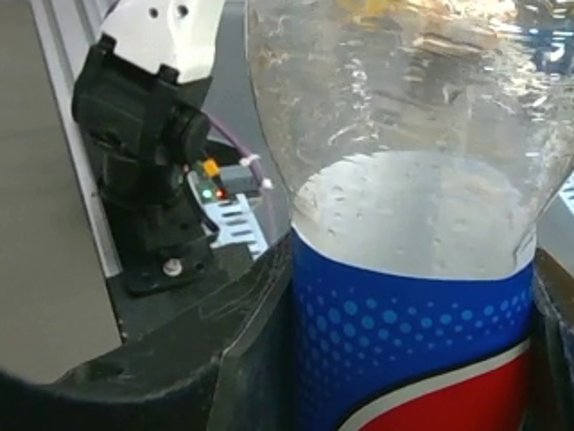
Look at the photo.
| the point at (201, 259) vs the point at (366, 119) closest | the point at (366, 119) |
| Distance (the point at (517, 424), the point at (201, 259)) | 479 millimeters |
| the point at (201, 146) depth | 523 millimeters |
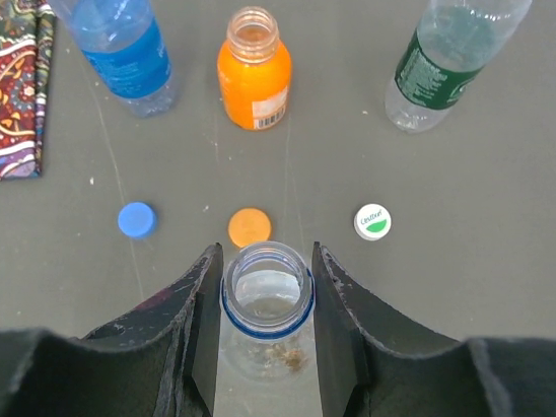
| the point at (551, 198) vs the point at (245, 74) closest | the point at (245, 74) |
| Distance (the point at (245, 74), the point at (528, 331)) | 331 millimeters |
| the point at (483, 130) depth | 406 millimeters |
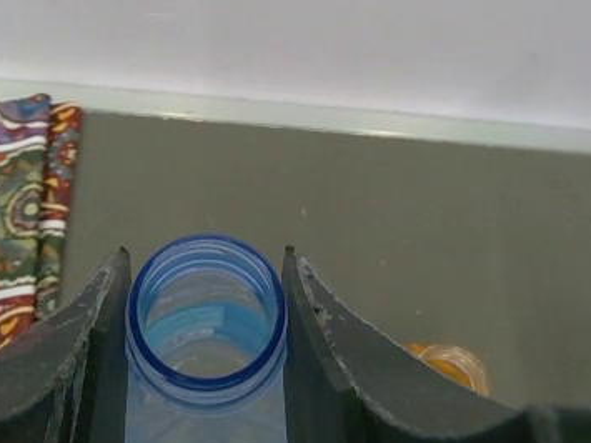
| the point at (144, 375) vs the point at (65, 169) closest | the point at (144, 375) |
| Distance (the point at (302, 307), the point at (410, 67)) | 420 millimeters |
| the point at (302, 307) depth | 114 millimeters |
